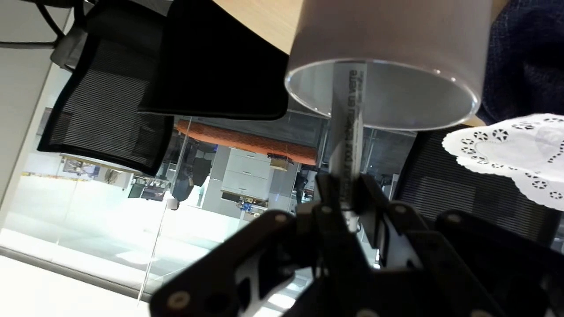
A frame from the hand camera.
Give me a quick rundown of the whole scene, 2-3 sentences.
A black gripper at the bottom of the frame is holding a slim, pale object with printed text, close to the open end of a whitish cup. A white lacy piece with cutout patterns is on the right, and black mesh chairs are visible around it. The view is tilted, with glass panels and a bright office-like area in the background.

From where the camera sits, does the surface at (425, 80) lie nearer than the surface at (235, 254)? Write 1 for yes and 0 for no.
0

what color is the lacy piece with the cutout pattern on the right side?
white

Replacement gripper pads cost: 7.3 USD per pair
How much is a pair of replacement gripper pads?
A pair of replacement gripper pads costs 7.3 USD.

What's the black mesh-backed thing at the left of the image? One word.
Chair

What's the camera depth reading for the surface at (51, 269)? I need it in meters. No need to be exact.
about 3.6 m

